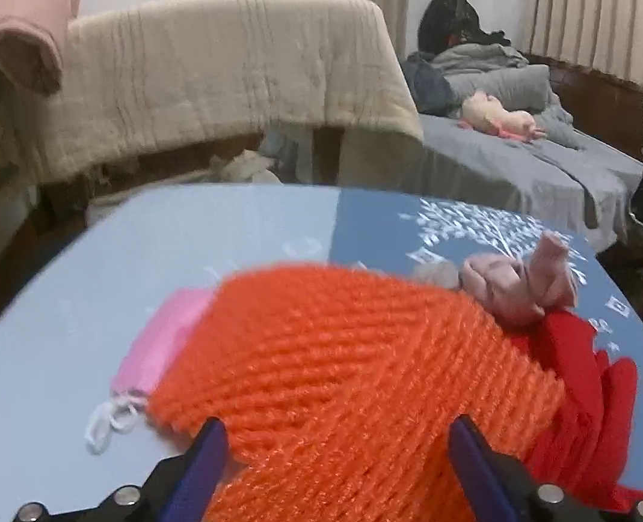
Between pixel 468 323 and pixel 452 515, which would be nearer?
pixel 452 515

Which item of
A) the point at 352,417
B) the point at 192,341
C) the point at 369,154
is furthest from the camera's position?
the point at 369,154

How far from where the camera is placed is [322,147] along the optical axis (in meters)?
0.766

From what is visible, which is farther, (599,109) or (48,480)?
(599,109)

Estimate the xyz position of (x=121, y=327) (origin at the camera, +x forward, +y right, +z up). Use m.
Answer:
(0.224, -0.138, -0.041)

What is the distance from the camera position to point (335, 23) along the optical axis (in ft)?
1.896

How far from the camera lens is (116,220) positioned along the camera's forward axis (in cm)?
38.0

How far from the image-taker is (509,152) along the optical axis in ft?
3.035

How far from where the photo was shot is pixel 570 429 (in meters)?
0.107

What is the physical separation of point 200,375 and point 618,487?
206 mm

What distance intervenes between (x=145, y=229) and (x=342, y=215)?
0.669ft

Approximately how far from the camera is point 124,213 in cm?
39.6

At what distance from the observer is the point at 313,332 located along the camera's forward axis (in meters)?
0.147

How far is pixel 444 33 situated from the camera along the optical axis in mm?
2462

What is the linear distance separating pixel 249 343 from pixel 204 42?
568 mm

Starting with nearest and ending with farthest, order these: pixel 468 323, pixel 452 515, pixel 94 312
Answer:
pixel 452 515 → pixel 468 323 → pixel 94 312

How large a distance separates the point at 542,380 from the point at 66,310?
31.3cm

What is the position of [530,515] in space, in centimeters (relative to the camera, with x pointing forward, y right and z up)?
(5.6, 4.5, -5.3)

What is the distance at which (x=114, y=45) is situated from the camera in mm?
455

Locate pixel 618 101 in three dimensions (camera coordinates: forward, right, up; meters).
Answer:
(1.805, 2.044, 1.266)

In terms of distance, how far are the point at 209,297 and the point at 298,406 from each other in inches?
4.67

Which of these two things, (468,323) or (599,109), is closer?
(468,323)

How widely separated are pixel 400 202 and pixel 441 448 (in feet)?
1.093
